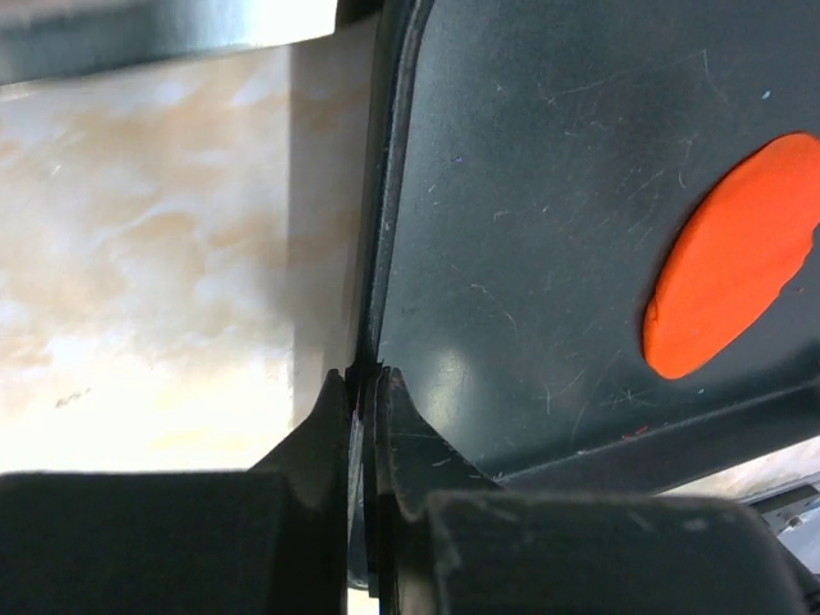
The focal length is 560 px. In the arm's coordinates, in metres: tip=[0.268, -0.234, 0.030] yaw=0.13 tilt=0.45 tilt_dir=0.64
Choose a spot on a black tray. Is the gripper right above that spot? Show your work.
Black tray: at (568, 114)
Where the gripper would land: (342, 336)
Offset right in the picture ≈ 0.061 m
Offset up in the picture ≈ 0.059 m
Picture right, in the arm's axes = (cos(yaw), sin(yaw)) = (cos(0.13), sin(0.13)) = (0.992, 0.130)
Picture up, in the arm's axes = (-sin(yaw), cos(yaw)) = (-0.130, 0.992)
Move = offset right × picture right + offset up × picture up = 0.061 × (0.992, 0.130) + 0.059 × (-0.130, 0.992) = (0.053, 0.066) m
Target = tip + move = (0.268, -0.234) + (0.053, 0.066) = (0.321, -0.168) m
Length of the move = √(0.053² + 0.066²) = 0.085 m
Lined up (within 0.02 m)? 0.085 ≥ 0.02, so no
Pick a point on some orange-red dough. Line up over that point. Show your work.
Orange-red dough: at (741, 249)
Where the gripper would land: (342, 336)
Offset right in the picture ≈ 0.156 m
Offset up in the picture ≈ -0.002 m
Picture right, in the arm's axes = (cos(yaw), sin(yaw)) = (cos(0.13), sin(0.13)) = (0.992, 0.130)
Picture up, in the arm's axes = (-sin(yaw), cos(yaw)) = (-0.130, 0.992)
Move = offset right × picture right + offset up × picture up = 0.156 × (0.992, 0.130) + (-0.002) × (-0.130, 0.992) = (0.155, 0.018) m
Target = tip + move = (0.268, -0.234) + (0.155, 0.018) = (0.423, -0.216) m
Length of the move = √(0.155² + 0.018²) = 0.156 m
Lined up to begin with (within 0.02 m)? 0.156 ≥ 0.02, so no
